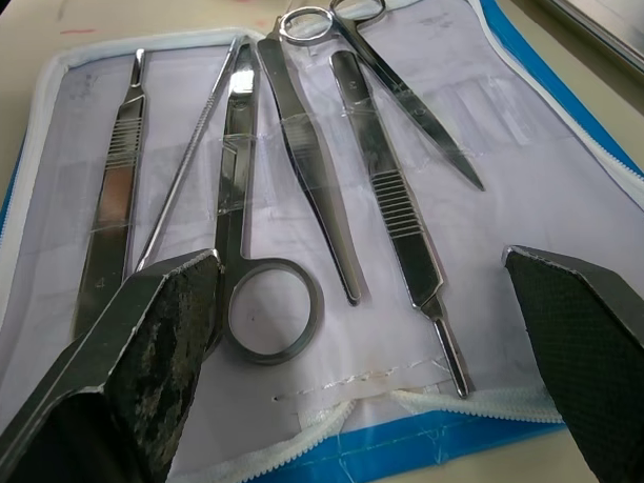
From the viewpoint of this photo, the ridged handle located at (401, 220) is 11 centimetres away.
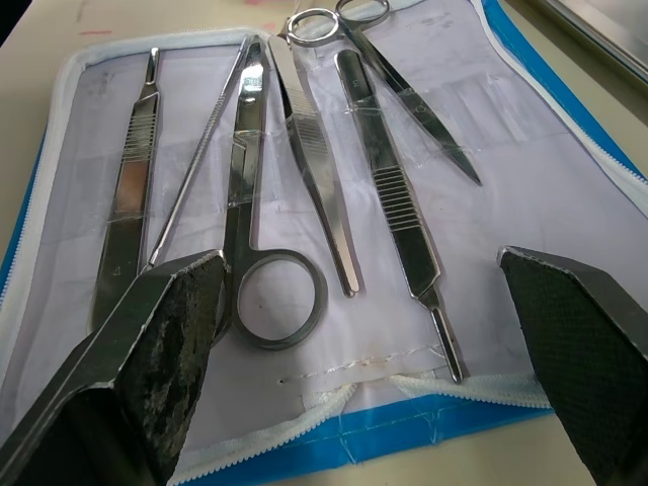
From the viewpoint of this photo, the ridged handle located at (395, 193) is 11 centimetres away.
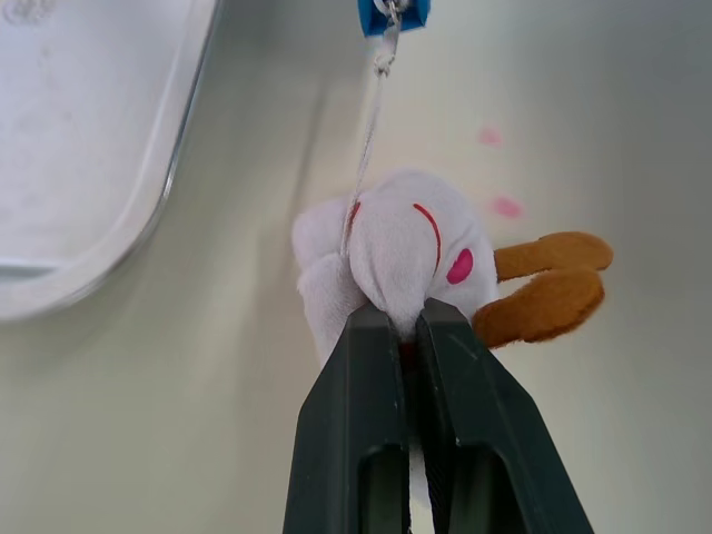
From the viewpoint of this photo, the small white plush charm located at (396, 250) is 9 centimetres away.
